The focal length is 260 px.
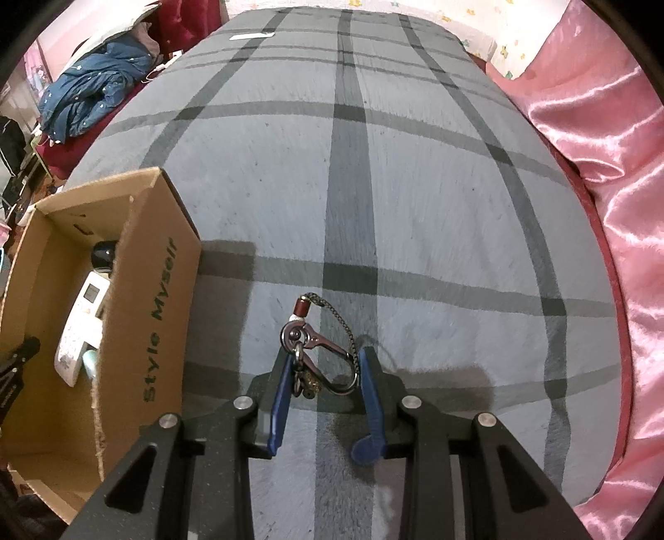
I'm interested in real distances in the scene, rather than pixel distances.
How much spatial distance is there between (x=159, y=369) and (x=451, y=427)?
0.19 meters

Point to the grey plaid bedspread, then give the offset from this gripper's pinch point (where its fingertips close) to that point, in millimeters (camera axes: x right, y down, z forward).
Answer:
(436, 200), offset (142, -153, 172)

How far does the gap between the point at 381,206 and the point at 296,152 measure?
0.455ft

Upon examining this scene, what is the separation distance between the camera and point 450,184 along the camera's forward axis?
31.6 centimetres

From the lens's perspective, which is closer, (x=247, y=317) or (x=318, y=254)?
(x=247, y=317)

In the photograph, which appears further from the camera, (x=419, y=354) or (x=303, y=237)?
(x=303, y=237)

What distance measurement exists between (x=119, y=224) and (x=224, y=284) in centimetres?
13.7

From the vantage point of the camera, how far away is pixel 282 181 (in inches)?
11.39

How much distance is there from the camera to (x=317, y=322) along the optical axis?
234 millimetres

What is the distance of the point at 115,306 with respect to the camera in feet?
0.36

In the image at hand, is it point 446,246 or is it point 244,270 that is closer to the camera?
point 244,270

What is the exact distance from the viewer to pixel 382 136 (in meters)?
0.34

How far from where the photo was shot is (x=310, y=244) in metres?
0.26

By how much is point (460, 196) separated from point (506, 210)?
88 mm

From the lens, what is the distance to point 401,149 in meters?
0.33

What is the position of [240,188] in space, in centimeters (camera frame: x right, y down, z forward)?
(-10.6, -12.0, 28.1)

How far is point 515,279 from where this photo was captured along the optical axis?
0.27 metres

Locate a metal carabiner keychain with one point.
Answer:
(320, 353)

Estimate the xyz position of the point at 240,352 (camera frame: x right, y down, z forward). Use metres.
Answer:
(-0.079, 0.058, 0.218)
